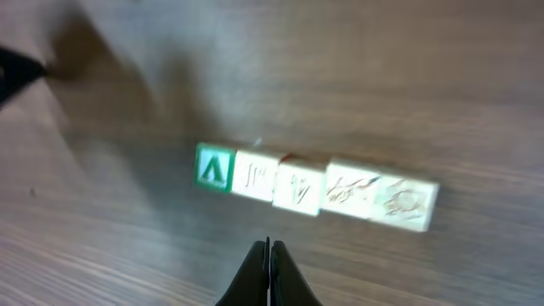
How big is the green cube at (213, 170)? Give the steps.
Real span: about 3.1 cm
Edge pixels: (211, 189), (216, 146)
Span in pixels = sqrt((216 - 211)^2 + (189 - 146)^2) = 43 px
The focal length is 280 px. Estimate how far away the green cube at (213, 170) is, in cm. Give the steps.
Distance = focal length * real span / span in pixels = 280 * 3.1 / 43 = 20.2 cm
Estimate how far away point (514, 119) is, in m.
0.160
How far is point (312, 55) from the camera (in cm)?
19.0
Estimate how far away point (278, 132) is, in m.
0.203
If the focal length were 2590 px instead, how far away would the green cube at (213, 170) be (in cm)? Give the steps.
Distance = focal length * real span / span in pixels = 2590 * 3.1 / 43 = 186.7 cm
